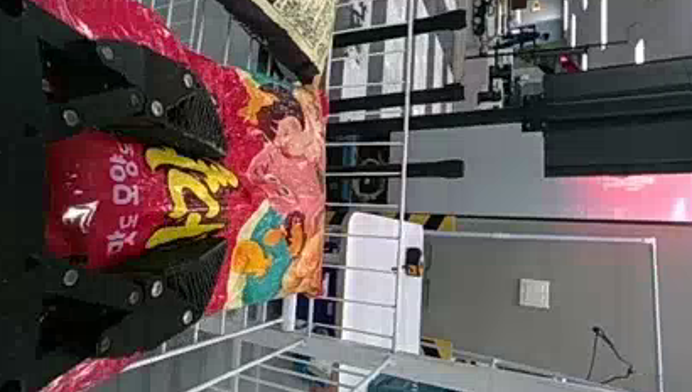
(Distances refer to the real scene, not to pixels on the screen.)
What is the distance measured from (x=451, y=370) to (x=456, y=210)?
66.83 inches

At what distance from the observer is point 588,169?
112.2cm

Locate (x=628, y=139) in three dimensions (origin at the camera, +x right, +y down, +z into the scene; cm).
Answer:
(82.1, -16.4, 104.2)

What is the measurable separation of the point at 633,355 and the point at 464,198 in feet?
3.107

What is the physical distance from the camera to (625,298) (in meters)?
1.511

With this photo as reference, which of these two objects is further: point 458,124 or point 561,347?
point 561,347

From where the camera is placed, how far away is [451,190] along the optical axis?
6.282ft

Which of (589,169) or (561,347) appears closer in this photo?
(589,169)

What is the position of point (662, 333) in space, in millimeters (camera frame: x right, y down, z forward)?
(1315, 572, 1490)

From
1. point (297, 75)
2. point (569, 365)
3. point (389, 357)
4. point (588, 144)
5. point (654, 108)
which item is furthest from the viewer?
point (569, 365)

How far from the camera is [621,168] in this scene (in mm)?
1078

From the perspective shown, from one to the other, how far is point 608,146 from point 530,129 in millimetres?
228

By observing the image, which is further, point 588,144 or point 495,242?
point 495,242

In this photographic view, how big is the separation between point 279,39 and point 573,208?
1792 mm

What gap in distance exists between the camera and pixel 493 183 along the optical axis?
1.827 metres

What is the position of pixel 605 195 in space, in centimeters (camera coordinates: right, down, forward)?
(116.7, -0.4, 161.9)

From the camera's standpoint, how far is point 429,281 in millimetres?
1885

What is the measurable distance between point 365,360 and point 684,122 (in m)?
1.202

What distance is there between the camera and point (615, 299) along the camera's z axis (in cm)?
152.7

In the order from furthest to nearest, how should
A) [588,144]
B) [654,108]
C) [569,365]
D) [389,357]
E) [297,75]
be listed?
[569,365] > [588,144] > [654,108] > [297,75] > [389,357]

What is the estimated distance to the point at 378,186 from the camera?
2045mm

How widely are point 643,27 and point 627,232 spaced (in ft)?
15.697

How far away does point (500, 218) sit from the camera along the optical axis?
1.816 metres
